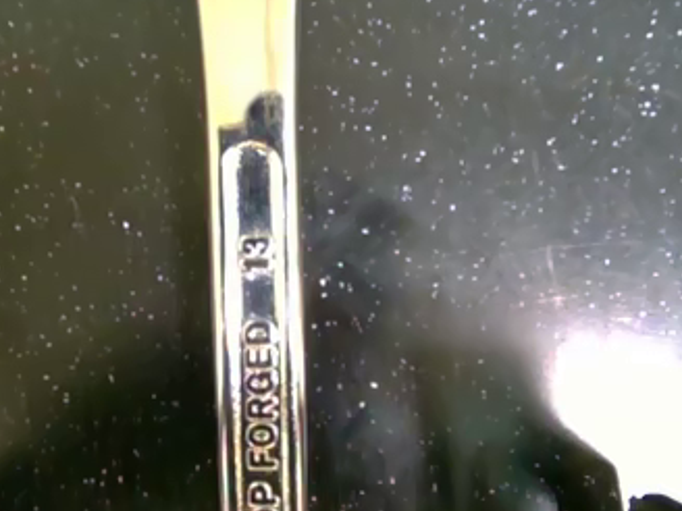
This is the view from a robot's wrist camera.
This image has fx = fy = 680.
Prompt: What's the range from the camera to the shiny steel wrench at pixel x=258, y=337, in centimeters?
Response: 9.3 centimeters.

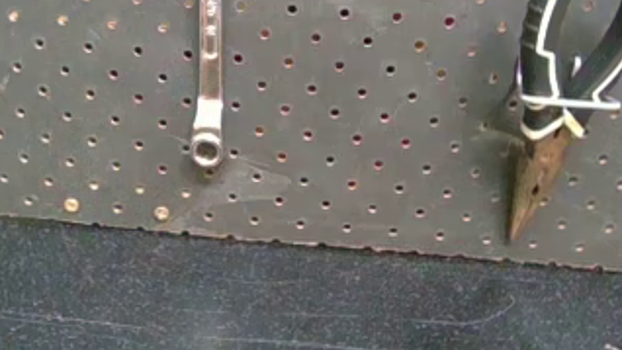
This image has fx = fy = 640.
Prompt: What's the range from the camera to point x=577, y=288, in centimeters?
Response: 35.2 centimeters.

